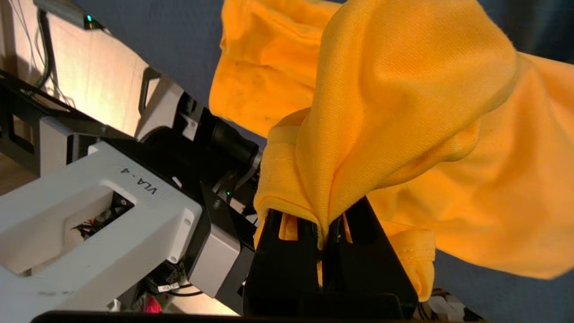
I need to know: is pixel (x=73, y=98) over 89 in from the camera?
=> Nope.
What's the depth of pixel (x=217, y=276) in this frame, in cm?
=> I'd estimate 44.0 cm.
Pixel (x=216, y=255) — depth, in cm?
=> Its depth is about 42.2 cm.
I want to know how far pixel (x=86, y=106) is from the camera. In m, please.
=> 1.319 m.
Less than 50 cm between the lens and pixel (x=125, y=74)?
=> Nope.
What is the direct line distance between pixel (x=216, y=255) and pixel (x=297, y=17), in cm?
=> My estimate is 34.1 cm.
